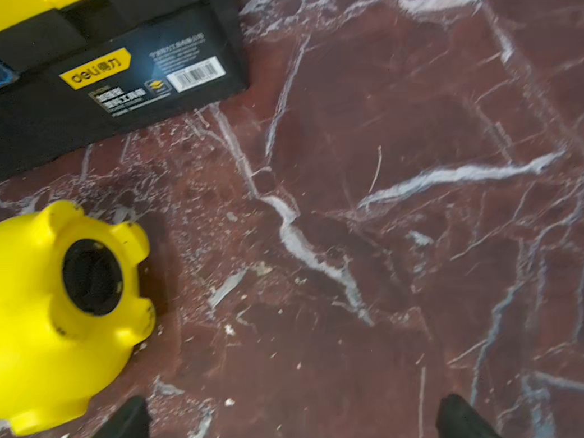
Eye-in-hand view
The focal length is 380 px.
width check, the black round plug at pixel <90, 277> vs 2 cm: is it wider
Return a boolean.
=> true
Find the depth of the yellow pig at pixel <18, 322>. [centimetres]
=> The depth is 19.1 cm.
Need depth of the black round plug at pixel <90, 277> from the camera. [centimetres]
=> About 22.7 cm from the camera.
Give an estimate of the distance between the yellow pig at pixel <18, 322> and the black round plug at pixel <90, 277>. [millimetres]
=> 42 mm or so.
